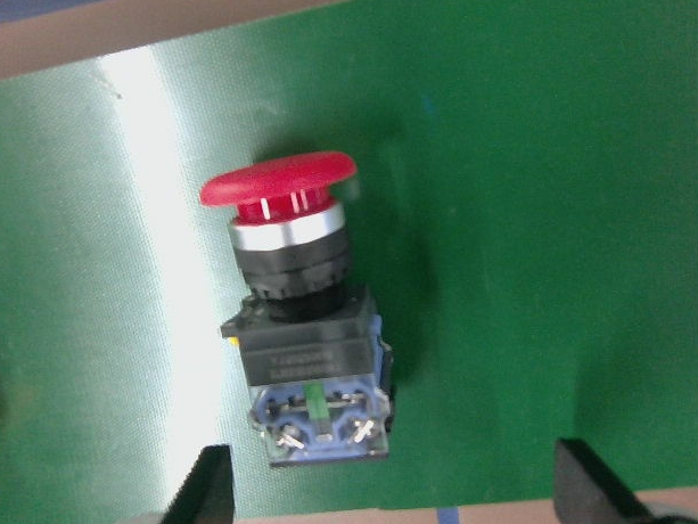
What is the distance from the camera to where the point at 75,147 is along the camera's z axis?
0.506 ft

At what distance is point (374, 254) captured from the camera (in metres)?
0.151

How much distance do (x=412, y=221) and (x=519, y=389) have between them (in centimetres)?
5.8

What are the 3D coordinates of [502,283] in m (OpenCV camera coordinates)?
(0.043, 0.006, 0.148)

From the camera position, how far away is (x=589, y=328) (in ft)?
0.484

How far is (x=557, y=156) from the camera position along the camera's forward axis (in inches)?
5.46

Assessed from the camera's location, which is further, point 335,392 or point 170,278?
point 170,278

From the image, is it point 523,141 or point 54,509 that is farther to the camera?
point 54,509

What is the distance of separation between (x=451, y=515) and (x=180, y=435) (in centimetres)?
14.5

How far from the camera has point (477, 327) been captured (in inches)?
5.96

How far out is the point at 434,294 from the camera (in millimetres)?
151

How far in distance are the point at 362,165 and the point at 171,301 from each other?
7.1 centimetres

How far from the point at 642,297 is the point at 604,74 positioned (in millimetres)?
60

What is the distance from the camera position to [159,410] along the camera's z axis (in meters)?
0.171

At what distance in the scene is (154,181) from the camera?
6.05 inches

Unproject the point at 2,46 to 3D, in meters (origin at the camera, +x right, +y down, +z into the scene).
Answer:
(-0.145, -0.091, 0.221)

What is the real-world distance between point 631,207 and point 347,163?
0.077m

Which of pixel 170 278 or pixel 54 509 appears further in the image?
pixel 54 509

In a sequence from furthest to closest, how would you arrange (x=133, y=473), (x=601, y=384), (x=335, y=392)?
(x=133, y=473)
(x=601, y=384)
(x=335, y=392)

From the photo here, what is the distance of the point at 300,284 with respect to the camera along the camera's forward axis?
12.4 cm

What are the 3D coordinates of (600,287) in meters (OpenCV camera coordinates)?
(0.069, 0.007, 0.145)

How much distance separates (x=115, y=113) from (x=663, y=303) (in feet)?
0.528

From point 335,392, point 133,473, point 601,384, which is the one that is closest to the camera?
point 335,392
